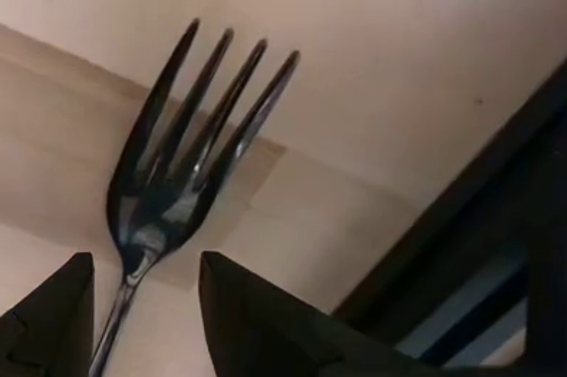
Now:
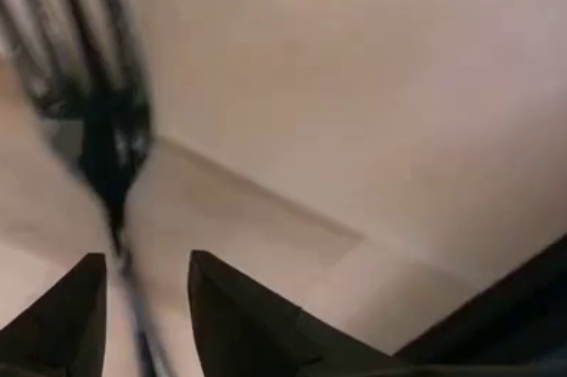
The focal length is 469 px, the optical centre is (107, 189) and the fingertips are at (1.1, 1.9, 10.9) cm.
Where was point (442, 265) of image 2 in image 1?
[379, 177]
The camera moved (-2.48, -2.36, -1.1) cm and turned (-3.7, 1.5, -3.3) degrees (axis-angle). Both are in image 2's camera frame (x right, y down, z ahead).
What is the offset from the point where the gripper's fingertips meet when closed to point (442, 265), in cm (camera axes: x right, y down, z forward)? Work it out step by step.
Same point in image 1: (379, 177)
Lens distortion: small
Corrected for the turn = (379, 177) rotated by (3.7, -1.5, 3.3) degrees = (365, 162)
Shift in y = 162 - 265 = -103 px
Pixels from centre = 162 - 189 = -27 px
Depth = (focal length * move down - pixels from centre * move ahead) / shift = (469 * (-2.36) - (-27) * (-1.1)) / (-103) = (-1106.84 - 29.7) / (-103) = -1136.54 / (-103) = 11.0 cm
Right of the camera = (x - centre x) * depth / focal length = (442 - 107) * 11.0 / 469 = 7.9 cm
Down from the camera = (y - centre y) * depth / focal length = (265 - 189) * 11.0 / 469 = 1.8 cm
From the fingertips = (right, down, depth) - fingertips = (7.9, 1.8, 11.0) - (1.1, 1.9, 10.9) = (6.8, -0.1, 0.1) cm
Between the fingers? no
